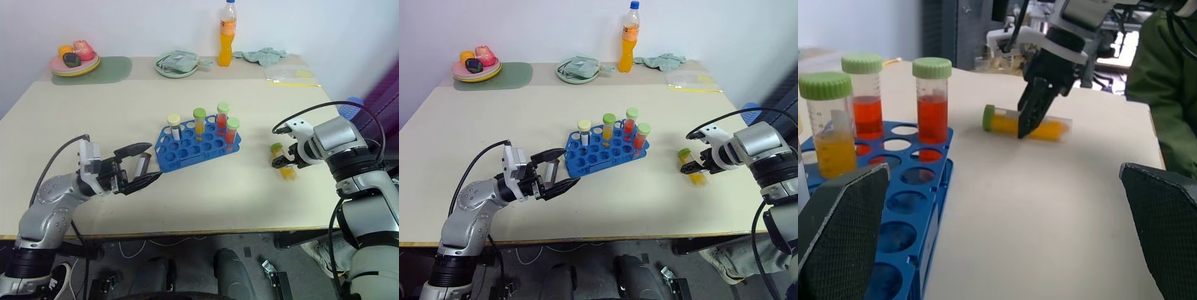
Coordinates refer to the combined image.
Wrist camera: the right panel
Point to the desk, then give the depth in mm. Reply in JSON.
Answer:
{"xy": [1041, 222], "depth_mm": 294}

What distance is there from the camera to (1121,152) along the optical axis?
17.19 inches

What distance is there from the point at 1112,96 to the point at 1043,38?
31.9 centimetres

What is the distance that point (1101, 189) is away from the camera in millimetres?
351

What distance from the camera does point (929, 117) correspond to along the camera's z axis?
1.001 feet

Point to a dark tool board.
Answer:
(972, 25)

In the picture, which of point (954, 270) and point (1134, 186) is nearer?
point (1134, 186)

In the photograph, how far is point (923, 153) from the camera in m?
0.307

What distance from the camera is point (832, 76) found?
8.94 inches

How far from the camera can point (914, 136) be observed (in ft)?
1.065

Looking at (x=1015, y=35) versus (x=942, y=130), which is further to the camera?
(x=1015, y=35)

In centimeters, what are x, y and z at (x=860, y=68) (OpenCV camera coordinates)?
(-11.8, -7.0, 27.9)

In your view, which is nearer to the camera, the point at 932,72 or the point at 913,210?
the point at 913,210

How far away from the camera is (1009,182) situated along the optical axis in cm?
34.6

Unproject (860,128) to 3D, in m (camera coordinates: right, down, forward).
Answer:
(-0.129, -0.020, 0.307)

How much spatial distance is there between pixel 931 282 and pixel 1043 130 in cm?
26.7

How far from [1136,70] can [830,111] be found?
36.93 inches

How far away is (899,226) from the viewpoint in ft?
0.682

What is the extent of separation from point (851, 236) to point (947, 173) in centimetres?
27.1
